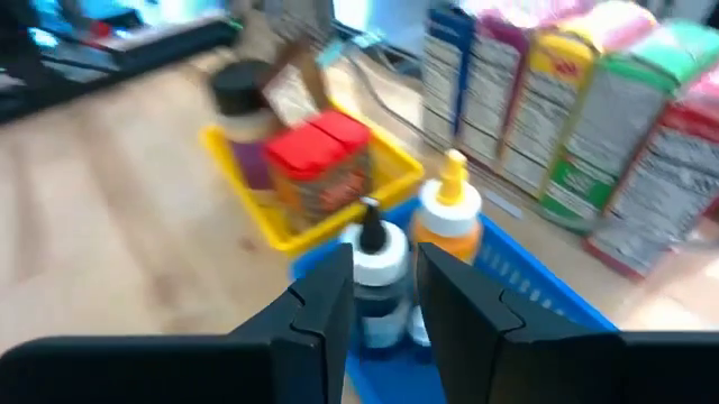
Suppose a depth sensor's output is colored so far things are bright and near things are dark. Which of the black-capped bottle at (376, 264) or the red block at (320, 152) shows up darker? the black-capped bottle
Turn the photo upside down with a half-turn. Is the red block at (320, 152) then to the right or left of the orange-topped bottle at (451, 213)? right
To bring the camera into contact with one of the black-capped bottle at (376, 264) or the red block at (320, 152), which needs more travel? the red block
